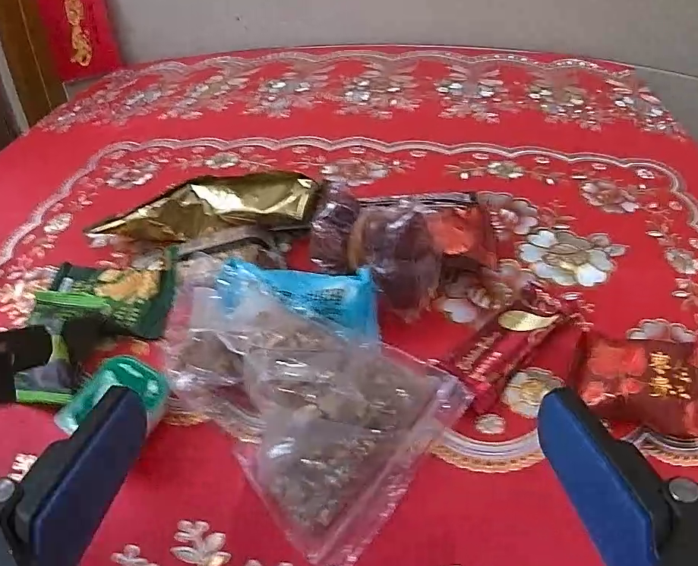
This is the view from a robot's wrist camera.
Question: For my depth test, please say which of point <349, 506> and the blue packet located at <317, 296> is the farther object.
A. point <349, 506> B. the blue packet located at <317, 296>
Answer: B

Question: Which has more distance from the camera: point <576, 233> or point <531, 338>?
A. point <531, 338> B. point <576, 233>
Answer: B

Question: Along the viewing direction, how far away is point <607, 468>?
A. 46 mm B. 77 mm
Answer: B

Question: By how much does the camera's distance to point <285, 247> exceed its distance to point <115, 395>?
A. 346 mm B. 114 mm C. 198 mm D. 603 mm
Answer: C

